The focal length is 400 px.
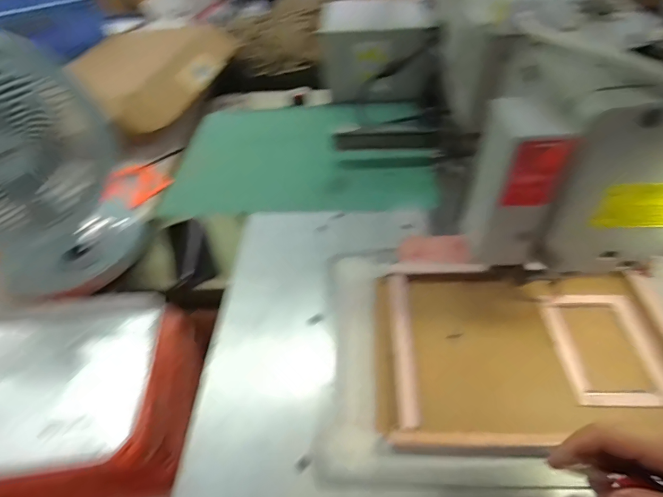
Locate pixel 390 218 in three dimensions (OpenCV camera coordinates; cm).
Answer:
(8.2, -4.1, 54.4)

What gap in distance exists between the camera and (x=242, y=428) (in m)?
0.378

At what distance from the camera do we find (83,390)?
1.486 ft

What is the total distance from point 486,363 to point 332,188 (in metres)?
0.363

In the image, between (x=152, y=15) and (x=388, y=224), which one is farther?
(x=152, y=15)

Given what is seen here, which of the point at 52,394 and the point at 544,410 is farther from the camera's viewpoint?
the point at 52,394

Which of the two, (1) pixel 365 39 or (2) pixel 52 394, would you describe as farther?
(1) pixel 365 39

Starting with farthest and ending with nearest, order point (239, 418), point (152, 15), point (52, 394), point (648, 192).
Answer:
point (152, 15), point (52, 394), point (239, 418), point (648, 192)

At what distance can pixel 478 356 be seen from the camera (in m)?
0.403

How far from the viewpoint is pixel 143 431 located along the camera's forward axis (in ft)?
1.327

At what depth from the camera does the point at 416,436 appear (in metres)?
0.344

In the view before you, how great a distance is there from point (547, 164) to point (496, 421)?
234mm

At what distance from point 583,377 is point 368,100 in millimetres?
558

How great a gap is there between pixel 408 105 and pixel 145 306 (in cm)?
51.3

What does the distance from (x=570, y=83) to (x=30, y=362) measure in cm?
59.2

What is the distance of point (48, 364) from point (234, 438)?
257mm

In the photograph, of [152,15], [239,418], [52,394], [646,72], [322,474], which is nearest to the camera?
[646,72]

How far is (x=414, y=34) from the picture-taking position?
0.620 metres

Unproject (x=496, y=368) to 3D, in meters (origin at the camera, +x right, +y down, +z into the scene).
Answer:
(0.166, 0.120, 0.392)

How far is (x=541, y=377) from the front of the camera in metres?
0.383

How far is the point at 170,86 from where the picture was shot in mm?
783

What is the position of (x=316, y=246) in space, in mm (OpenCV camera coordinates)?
(-19, -2, 521)

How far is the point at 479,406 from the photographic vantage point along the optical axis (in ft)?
1.207
